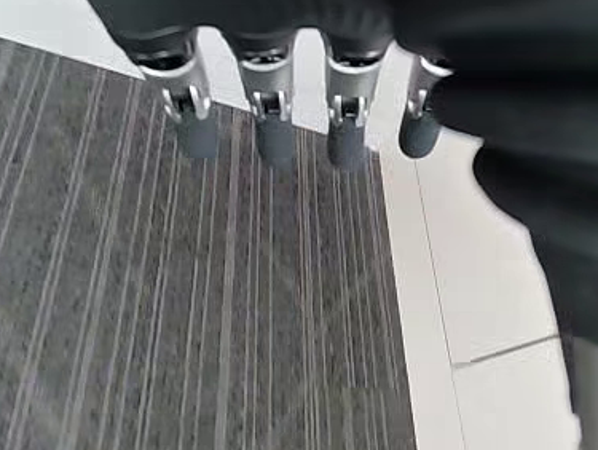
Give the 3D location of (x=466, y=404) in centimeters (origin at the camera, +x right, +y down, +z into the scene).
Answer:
(20.0, 21.6, 57.7)

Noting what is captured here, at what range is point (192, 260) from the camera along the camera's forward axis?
64.7 centimetres

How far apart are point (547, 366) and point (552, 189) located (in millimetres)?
500

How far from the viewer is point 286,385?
24.31 inches

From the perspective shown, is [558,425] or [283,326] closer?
[558,425]

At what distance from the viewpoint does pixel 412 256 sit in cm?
73.6

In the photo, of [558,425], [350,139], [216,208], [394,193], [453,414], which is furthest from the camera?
[394,193]

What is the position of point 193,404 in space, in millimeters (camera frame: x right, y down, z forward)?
(-115, 199, 568)

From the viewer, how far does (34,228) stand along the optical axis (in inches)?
23.33

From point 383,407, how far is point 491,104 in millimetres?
656

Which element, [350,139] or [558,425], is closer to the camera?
[350,139]

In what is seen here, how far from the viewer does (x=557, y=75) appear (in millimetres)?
51

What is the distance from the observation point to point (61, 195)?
62.3 centimetres

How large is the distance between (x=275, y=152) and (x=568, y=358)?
131 mm

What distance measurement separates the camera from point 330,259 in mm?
734

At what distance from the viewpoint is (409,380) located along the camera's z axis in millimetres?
689

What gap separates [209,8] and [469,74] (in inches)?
1.76

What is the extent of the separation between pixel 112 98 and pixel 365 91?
65.4 cm

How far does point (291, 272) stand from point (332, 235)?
0.326 feet

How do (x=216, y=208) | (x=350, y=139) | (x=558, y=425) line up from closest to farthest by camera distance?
(x=350, y=139) → (x=558, y=425) → (x=216, y=208)

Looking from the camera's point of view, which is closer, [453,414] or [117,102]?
[453,414]

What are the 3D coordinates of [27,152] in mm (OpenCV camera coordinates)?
(-324, -87, 632)

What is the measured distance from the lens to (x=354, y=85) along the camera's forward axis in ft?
0.455
